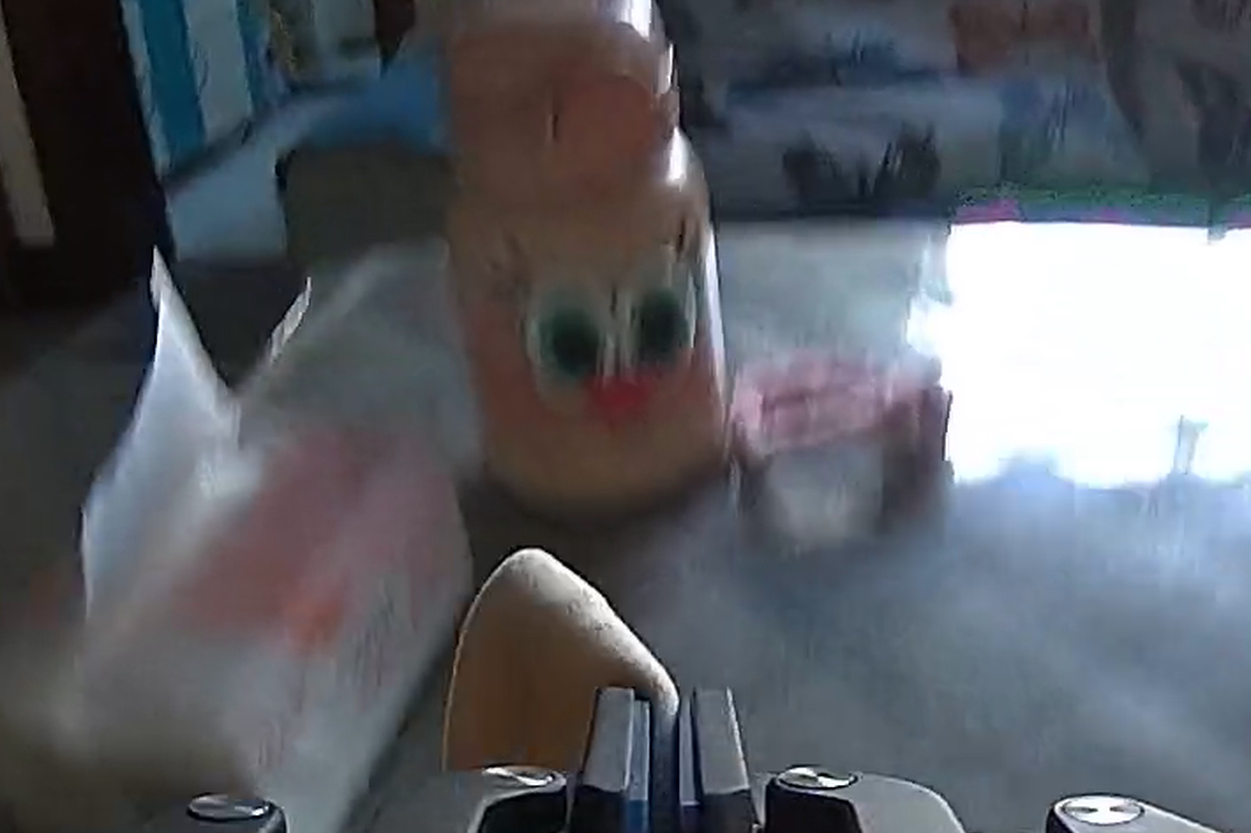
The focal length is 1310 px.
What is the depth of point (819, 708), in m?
0.323
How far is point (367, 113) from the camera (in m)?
1.416
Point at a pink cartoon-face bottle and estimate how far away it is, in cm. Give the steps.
Pixel: (577, 233)
Edge pixels: (452, 262), (709, 225)
Span in pixels = sqrt((709 - 452)**2 + (262 - 225)**2) = 260 px
True span ~ 7.8 cm
Depth = focal length * true span / span in pixels = 1310 * 7.8 / 260 = 39.3 cm
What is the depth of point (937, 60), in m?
1.659
